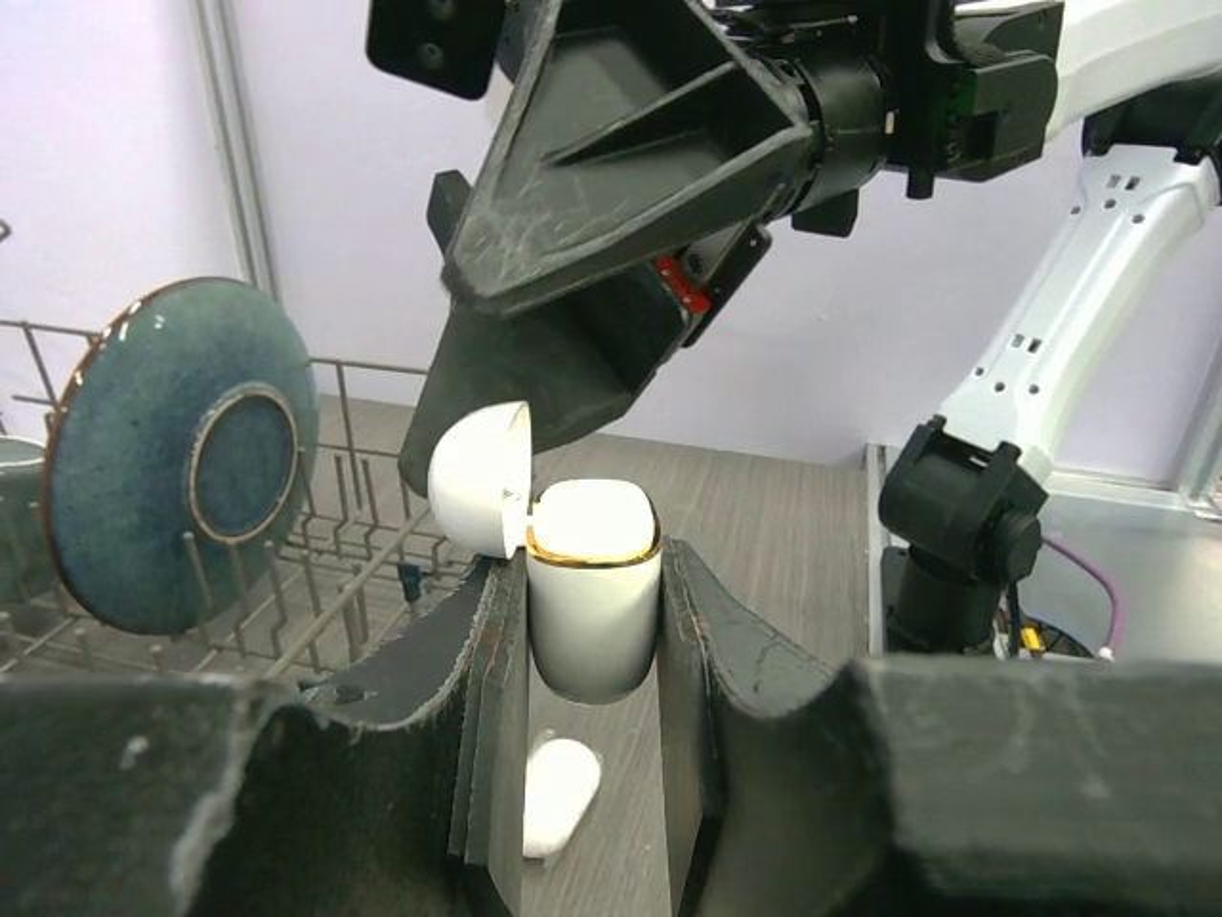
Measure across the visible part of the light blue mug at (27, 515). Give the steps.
Physical size ~ 10.3 cm
Endpoints: (27, 440), (27, 600)
Size in pixels = 600 - 440 = 160 px
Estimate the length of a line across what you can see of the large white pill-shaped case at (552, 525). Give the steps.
Physical size ~ 5.2 cm
Endpoints: (475, 412), (649, 666)
Size in pixels = sqrt((649 - 475)**2 + (666 - 412)**2) = 308 px
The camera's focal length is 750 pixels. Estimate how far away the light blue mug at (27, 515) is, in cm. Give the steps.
Distance = focal length * physical size / size in pixels = 750 * 10.3 / 160 = 48.3 cm
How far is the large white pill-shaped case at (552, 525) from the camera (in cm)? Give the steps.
Distance = focal length * physical size / size in pixels = 750 * 5.2 / 308 = 12.7 cm
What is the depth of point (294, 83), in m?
0.771
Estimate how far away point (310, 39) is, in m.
0.748
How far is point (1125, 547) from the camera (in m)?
0.625
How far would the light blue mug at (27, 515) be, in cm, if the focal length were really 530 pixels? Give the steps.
Distance = focal length * physical size / size in pixels = 530 * 10.3 / 160 = 34.1 cm
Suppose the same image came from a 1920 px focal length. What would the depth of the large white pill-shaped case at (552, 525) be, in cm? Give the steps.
Distance = focal length * physical size / size in pixels = 1920 * 5.2 / 308 = 32.4 cm
